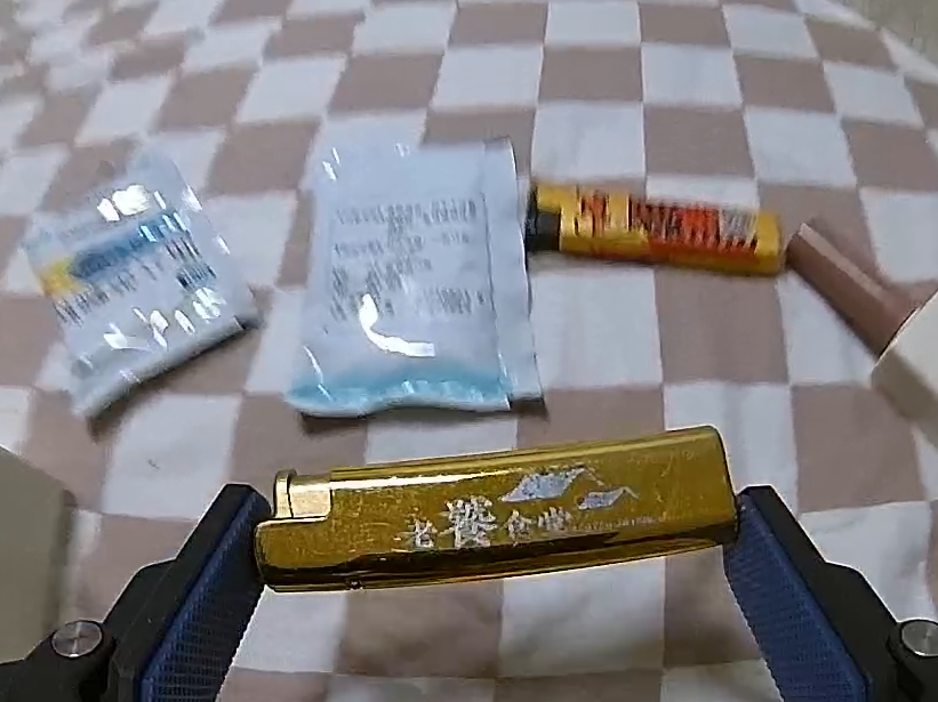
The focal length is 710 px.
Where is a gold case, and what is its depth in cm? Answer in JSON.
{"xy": [500, 506], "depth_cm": 10.6}
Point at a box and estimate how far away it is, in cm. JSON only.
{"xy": [8, 525], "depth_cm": 14.1}
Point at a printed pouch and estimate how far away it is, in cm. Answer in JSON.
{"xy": [421, 277], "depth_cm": 20.5}
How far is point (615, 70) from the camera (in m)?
0.264
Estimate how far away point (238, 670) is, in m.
0.151
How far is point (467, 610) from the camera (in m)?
0.160
